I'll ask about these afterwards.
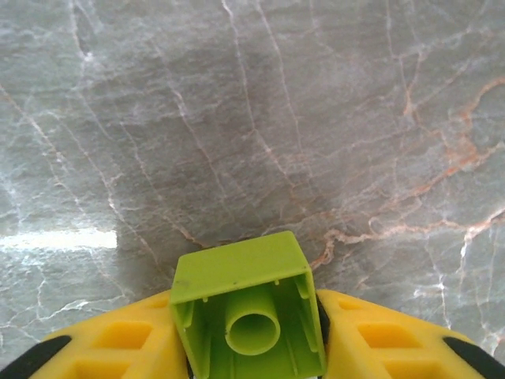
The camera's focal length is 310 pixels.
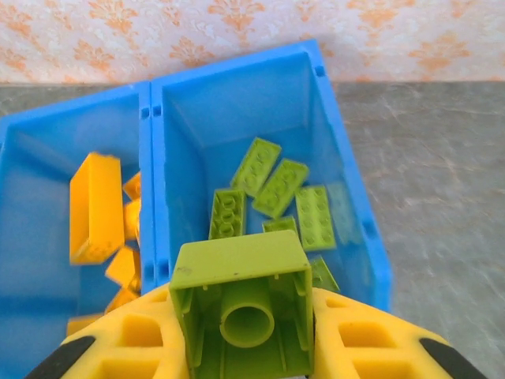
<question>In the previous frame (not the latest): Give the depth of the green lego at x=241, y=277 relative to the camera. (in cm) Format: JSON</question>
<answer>{"answer_cm": 7.0}</answer>
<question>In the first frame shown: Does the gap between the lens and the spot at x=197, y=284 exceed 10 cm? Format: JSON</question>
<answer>{"answer": false}</answer>
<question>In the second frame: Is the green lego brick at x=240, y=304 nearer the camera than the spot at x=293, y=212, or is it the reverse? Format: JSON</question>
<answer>{"answer": "green lego brick at x=240, y=304"}</answer>
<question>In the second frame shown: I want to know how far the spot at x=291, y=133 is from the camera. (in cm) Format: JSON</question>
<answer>{"answer_cm": 35.8}</answer>
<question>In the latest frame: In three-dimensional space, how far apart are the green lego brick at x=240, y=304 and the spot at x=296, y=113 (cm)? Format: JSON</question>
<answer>{"answer_cm": 29.2}</answer>
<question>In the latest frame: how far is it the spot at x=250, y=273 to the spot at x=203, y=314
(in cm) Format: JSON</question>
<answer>{"answer_cm": 2.0}</answer>
